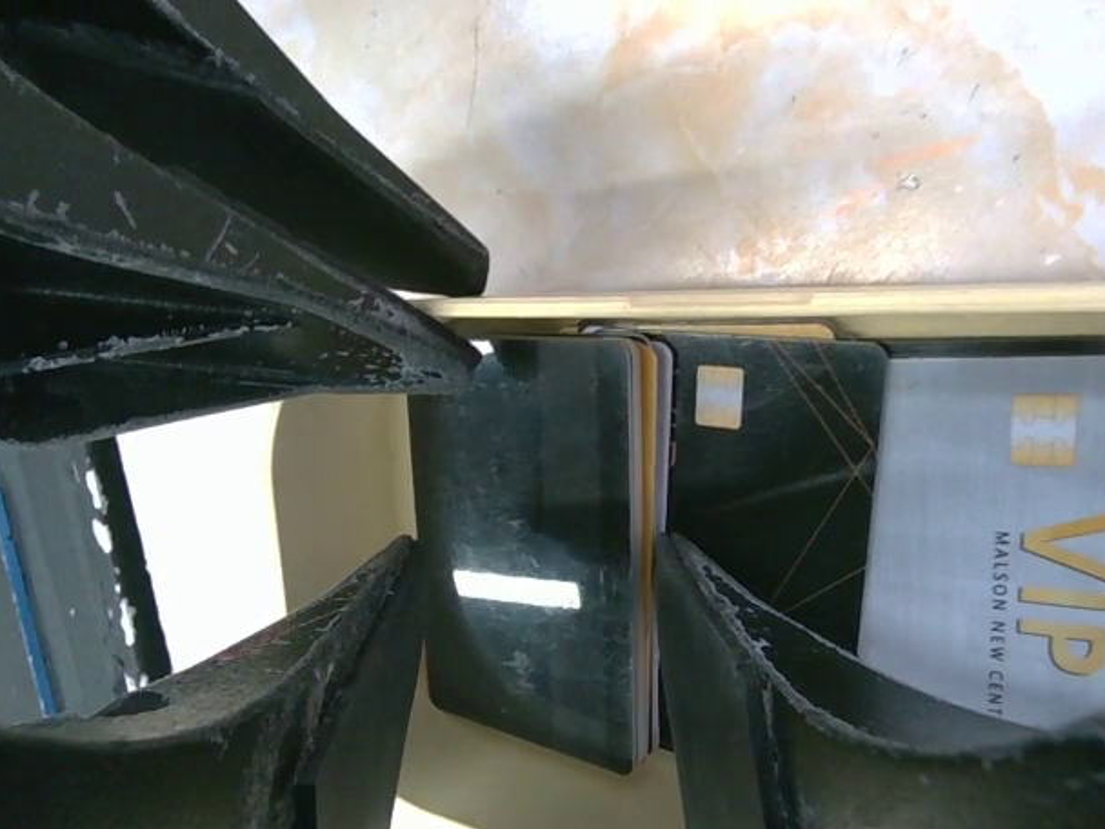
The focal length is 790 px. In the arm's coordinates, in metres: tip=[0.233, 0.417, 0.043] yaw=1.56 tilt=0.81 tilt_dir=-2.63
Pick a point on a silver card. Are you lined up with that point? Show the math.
Silver card: at (1076, 471)
Spot straight below the gripper: (550, 543)
Offset right in the picture ≈ 0.085 m
Offset up in the picture ≈ 0.022 m
Picture right, in the arm's axes = (cos(yaw), sin(yaw)) = (cos(1.56), sin(1.56)) = (0.011, 1.000)
Picture up, in the arm's axes = (-sin(yaw), cos(yaw)) = (-1.000, 0.011)
Move = offset right * picture right + offset up * picture up = 0.085 * (0.011, 1.000) + 0.022 * (-1.000, 0.011) = (-0.021, 0.085) m
Goal = tip + move = (0.233, 0.417) + (-0.021, 0.085) = (0.212, 0.502) m
Length of the move = sqrt((-0.021)^2 + 0.085^2) = 0.088 m
Lined up (within 0.02 m)? 0.088 >= 0.02, so no
